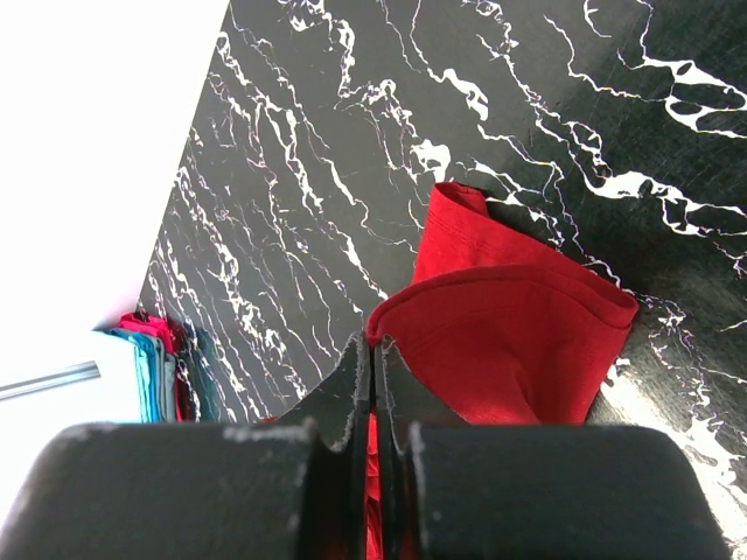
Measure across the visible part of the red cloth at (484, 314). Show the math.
True span ≈ 15.6 cm
Opposite edges: (415, 267), (596, 391)
Span in pixels = √((596 − 415)² + (391 − 267)²) = 219 px
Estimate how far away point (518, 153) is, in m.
0.304
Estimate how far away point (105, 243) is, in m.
0.728
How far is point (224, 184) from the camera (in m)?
0.589
